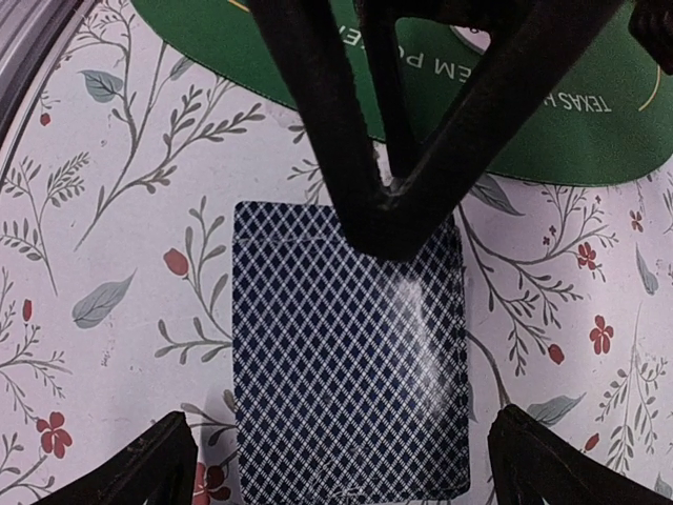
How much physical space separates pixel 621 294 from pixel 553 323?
48 millimetres

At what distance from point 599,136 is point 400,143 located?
0.12 metres

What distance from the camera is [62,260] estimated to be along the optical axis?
10.9cm

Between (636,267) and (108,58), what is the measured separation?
0.909ft

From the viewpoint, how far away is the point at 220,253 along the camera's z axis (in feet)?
0.38

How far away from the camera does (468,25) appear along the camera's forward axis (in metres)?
0.10

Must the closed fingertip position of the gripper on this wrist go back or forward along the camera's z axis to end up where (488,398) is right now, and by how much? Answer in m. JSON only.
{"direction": "forward", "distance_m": 0.021}

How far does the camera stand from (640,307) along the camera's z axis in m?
0.13

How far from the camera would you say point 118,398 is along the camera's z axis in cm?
10.1

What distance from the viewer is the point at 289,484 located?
81 mm

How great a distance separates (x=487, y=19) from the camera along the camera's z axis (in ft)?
0.30

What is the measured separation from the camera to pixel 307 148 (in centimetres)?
12.9

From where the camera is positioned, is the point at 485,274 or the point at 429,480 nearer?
the point at 429,480

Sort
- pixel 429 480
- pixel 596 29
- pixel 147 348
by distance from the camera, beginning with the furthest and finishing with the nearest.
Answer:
pixel 147 348 > pixel 429 480 > pixel 596 29

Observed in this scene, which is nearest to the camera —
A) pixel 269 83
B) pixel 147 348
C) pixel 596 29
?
pixel 596 29

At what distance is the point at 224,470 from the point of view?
3.93 inches

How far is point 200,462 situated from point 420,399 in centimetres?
7.6

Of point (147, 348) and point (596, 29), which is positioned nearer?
point (596, 29)

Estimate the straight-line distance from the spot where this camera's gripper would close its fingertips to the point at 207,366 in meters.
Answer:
0.05

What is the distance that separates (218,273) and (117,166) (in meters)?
0.06

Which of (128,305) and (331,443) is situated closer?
(331,443)

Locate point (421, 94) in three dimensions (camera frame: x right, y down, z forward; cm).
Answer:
(3.5, -6.5, 13.8)

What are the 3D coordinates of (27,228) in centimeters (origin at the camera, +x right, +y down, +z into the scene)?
(-12.8, -0.9, 10.9)

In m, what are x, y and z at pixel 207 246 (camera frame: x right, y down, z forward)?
(-0.044, -0.001, 0.117)

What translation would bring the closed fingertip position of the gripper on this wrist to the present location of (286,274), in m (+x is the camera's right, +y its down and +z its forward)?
(-0.015, -0.046, 0.001)

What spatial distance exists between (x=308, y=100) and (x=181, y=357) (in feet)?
0.30

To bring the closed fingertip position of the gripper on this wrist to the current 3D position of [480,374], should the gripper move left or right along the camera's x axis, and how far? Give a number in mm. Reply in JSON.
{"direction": "right", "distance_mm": 49}
